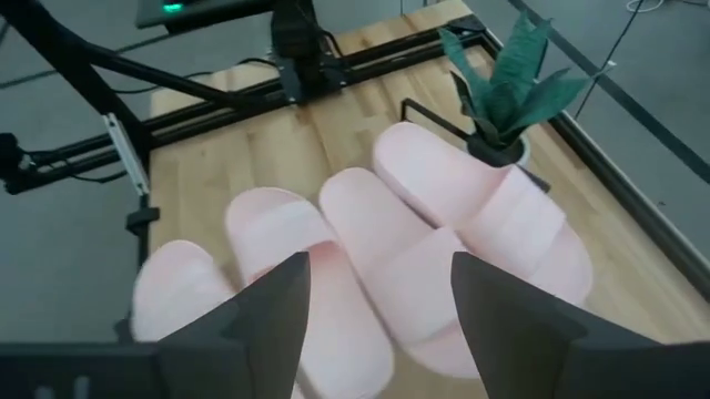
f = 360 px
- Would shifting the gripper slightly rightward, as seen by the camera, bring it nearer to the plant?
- Yes
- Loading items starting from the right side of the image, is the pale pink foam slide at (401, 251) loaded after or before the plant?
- After
